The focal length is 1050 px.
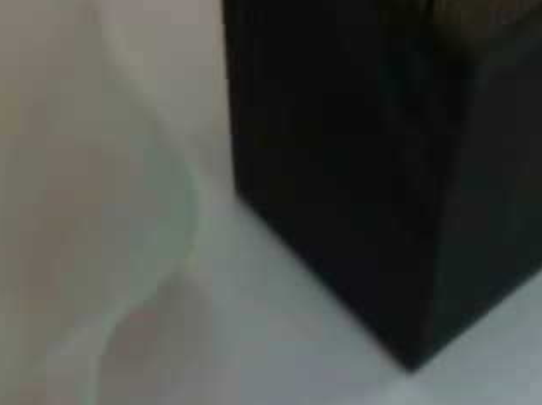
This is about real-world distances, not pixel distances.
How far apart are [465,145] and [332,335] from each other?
0.089 meters

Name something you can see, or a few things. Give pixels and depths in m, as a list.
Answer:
- pen holder (432, 116): 0.182 m

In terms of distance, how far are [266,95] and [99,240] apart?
49 mm

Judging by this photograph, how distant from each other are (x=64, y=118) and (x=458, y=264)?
0.096m

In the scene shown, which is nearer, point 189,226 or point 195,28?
point 189,226

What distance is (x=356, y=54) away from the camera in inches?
7.60

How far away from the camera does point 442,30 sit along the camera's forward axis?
0.169 metres

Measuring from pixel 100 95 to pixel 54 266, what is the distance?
4.4 cm

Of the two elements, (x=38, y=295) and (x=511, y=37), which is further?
(x=38, y=295)

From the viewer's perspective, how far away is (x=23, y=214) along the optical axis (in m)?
0.266

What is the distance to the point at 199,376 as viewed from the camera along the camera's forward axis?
0.254 meters

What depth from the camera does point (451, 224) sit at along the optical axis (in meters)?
0.205

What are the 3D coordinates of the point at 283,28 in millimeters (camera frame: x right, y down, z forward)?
(3, -35, 212)

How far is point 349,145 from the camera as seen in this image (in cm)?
21.4

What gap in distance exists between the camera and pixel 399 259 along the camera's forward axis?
22.2cm

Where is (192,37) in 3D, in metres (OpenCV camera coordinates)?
(-0.023, -0.049, 0.317)

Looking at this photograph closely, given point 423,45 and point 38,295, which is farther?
point 38,295

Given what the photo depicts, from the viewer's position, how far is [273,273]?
270 millimetres
